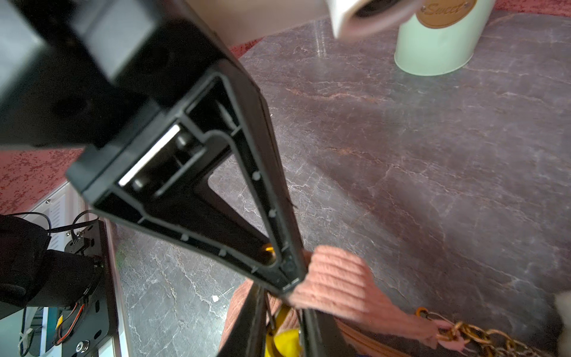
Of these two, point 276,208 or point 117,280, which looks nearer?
point 276,208

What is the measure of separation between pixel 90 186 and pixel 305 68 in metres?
0.415

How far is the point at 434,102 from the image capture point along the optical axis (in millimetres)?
279

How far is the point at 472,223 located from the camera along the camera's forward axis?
0.200 meters

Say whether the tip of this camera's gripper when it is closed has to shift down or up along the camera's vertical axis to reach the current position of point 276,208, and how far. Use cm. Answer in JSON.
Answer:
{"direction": "up", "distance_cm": 4.0}

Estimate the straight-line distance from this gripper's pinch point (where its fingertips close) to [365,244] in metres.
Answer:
0.156

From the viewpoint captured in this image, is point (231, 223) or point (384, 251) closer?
point (231, 223)

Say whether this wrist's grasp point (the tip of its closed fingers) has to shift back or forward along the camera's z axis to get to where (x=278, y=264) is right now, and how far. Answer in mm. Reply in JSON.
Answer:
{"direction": "back", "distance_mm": 17}

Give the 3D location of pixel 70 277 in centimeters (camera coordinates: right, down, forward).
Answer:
(-28.6, 13.0, 27.1)

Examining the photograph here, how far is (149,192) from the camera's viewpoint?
0.228 ft

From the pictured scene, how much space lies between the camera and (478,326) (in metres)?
0.165

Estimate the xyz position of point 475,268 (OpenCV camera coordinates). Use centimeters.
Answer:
(17.7, 8.0, 18.3)

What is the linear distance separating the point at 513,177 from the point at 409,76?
0.185 m

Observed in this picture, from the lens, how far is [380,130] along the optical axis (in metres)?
0.284

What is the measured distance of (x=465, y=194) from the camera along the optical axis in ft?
0.701

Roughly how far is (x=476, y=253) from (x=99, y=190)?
279mm

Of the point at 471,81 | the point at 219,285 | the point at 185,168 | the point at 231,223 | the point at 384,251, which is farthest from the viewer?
the point at 471,81

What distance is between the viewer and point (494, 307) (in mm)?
168

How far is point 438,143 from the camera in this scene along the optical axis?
0.816ft

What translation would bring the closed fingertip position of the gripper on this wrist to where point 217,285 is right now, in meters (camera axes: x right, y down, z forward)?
(-0.080, 0.077, 0.153)

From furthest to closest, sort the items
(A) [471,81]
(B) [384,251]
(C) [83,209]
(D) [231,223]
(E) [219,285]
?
(C) [83,209] > (A) [471,81] > (E) [219,285] > (B) [384,251] > (D) [231,223]

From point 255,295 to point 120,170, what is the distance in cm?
6.3

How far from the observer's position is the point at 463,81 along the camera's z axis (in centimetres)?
28.1

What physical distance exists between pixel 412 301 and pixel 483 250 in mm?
80

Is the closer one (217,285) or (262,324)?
(262,324)

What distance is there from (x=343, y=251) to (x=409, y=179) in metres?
0.200

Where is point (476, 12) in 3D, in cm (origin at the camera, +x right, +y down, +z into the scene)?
(23.1, -17.9, 23.6)
